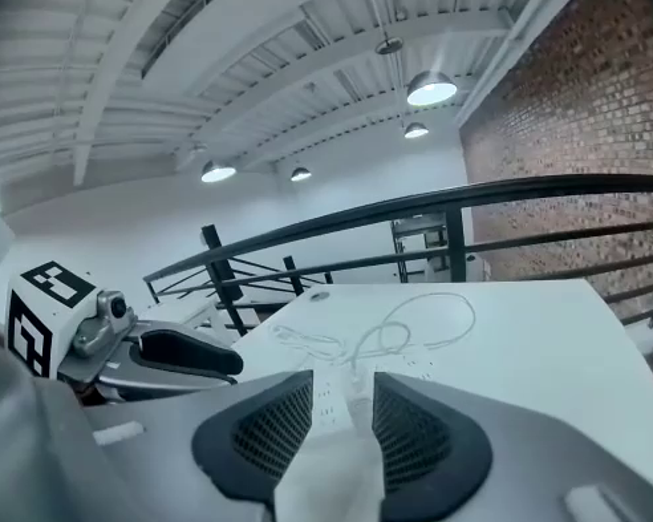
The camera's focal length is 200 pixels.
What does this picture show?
A wrist or hand-held camera looks past a gripper's dark fingers at a white table with a pale cable on it, in a room with railings and a brick wall.

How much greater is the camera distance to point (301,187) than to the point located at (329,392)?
5.77 m

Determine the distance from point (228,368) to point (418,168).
5.71 m

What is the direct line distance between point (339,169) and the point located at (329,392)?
5.90 m

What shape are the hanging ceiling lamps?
The hanging lamps are dome-shaped.

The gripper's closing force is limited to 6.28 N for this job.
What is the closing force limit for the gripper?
The closing force limit is 6.28 N.

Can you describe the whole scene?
A white table with a loosely looped white cable stands beside black metal railings, with the gripper's two dark textured fingers in the foreground. To the left is another gripper-like device carrying black-and-white square markers. Behind are white walls, a brick wall on the right, and a white ceiling with beams and lit hanging lamps.

